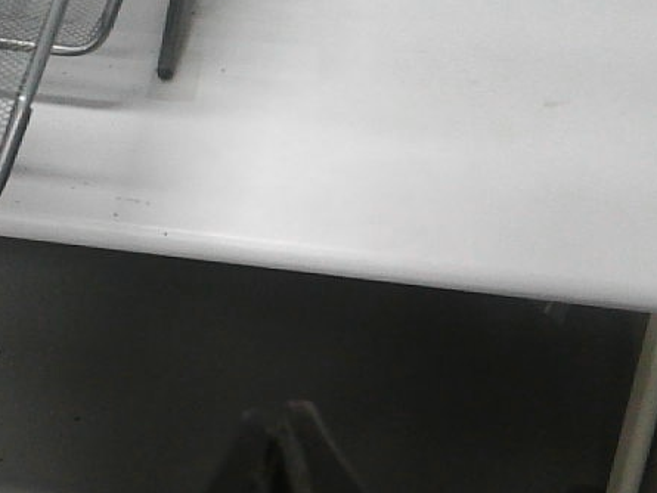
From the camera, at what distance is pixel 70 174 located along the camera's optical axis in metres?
0.423

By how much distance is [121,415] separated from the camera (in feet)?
3.644

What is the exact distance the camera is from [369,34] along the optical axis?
487mm

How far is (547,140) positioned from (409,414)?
29.48 inches

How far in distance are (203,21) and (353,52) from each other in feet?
0.335

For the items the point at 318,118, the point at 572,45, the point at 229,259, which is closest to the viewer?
the point at 229,259

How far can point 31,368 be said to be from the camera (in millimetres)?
1137

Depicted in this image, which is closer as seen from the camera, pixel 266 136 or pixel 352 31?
pixel 266 136

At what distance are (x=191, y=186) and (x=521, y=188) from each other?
0.193 meters

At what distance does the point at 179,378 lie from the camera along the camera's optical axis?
1.141 metres

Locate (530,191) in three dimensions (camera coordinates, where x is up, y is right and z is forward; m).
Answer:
(0.032, 0.117, 0.437)

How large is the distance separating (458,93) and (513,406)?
2.563 feet

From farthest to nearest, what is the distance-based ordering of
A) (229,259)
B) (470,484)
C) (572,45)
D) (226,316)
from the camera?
(226,316), (470,484), (572,45), (229,259)

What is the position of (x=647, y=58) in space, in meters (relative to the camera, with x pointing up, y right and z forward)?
(0.120, 0.202, 0.490)

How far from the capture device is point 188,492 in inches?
41.86

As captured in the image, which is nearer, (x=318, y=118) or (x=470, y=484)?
(x=318, y=118)

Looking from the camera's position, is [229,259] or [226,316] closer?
[229,259]

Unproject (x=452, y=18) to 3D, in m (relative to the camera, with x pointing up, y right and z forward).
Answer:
(0.151, 0.081, 0.497)

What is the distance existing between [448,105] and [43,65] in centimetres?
25.2

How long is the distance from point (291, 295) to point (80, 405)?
38.1 cm

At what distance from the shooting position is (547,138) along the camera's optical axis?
45.5cm

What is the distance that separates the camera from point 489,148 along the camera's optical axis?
44.9 cm

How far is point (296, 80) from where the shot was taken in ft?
1.528
